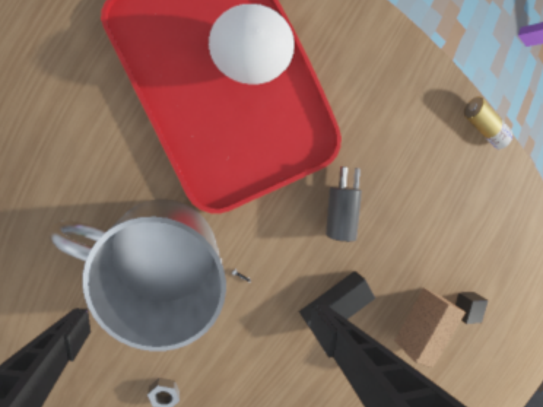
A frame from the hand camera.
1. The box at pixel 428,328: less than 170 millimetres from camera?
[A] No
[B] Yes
[A]
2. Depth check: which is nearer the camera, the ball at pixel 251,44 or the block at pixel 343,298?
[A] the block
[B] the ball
[B]
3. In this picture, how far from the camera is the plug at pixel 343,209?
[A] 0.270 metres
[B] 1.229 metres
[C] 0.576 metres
[A]
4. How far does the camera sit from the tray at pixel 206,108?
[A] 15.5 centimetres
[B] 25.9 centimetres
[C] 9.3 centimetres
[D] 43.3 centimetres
[B]
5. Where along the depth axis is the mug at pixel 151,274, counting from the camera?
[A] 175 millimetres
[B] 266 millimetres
[B]
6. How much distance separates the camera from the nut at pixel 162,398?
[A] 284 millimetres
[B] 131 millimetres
[A]
